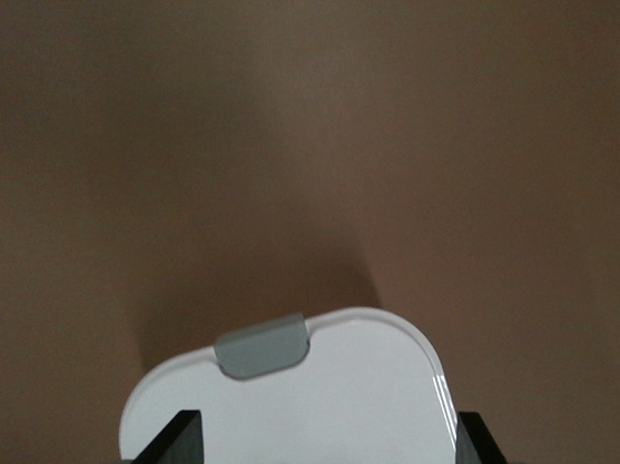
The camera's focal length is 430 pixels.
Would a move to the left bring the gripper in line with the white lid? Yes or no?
No.

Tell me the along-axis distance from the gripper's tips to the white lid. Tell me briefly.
13.7 cm in the pointing direction.

